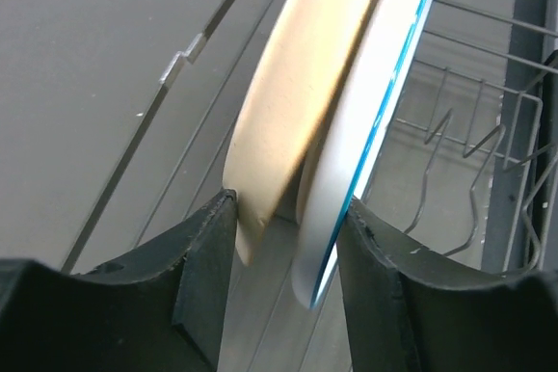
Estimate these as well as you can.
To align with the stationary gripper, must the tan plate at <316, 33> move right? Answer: no
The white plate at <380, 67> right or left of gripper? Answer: right
